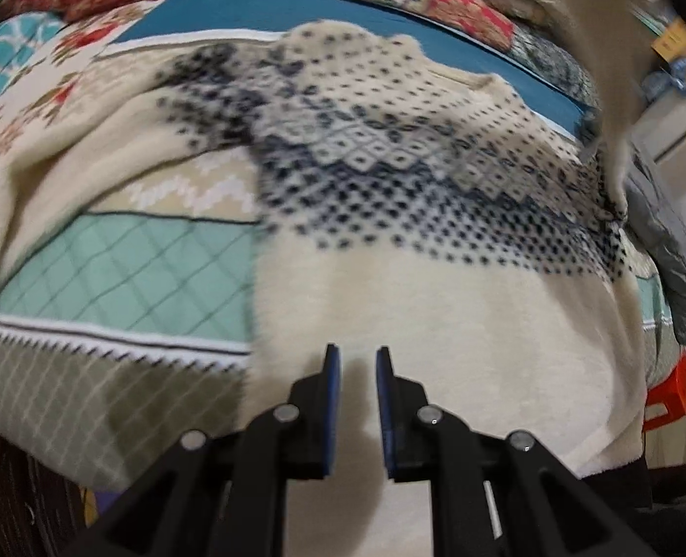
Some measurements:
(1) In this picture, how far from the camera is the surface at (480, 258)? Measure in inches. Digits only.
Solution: 7.2
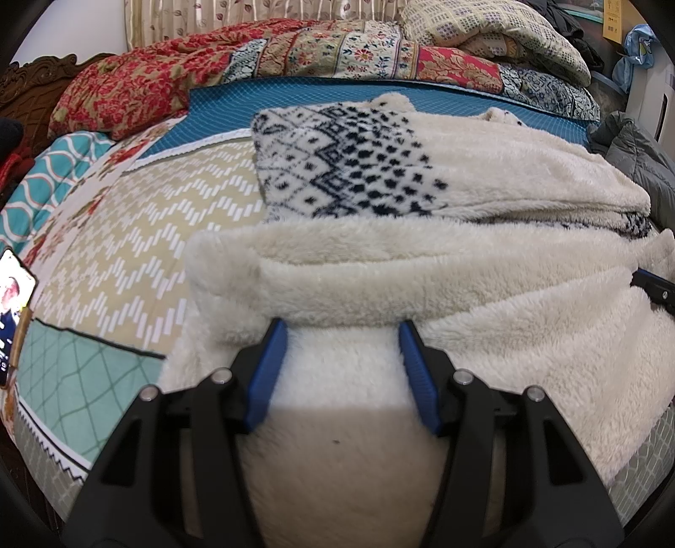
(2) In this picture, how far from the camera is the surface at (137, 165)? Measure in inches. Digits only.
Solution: 11.5
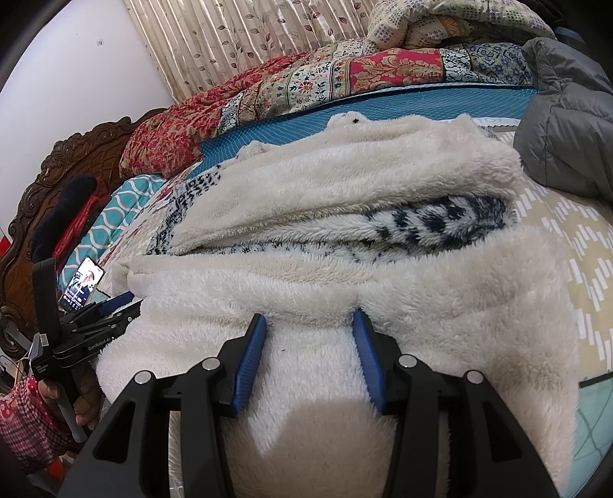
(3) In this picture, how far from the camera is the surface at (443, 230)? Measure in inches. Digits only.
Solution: 4.0
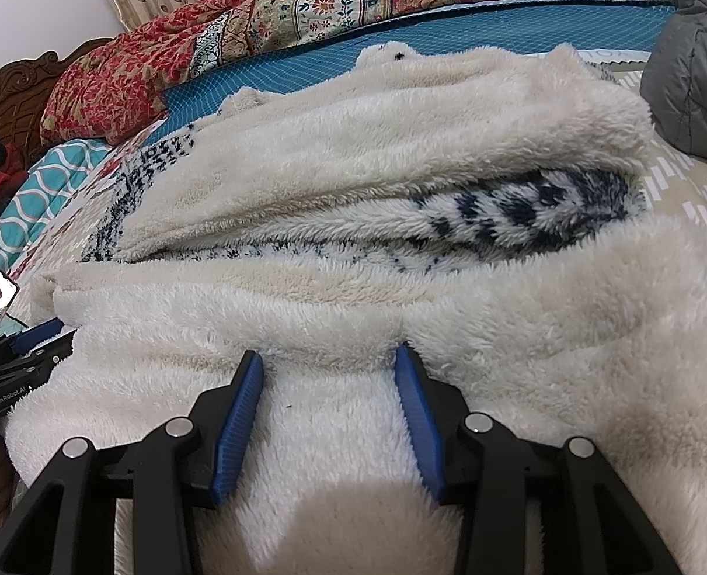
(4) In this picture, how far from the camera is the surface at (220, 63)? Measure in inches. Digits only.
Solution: 22.8
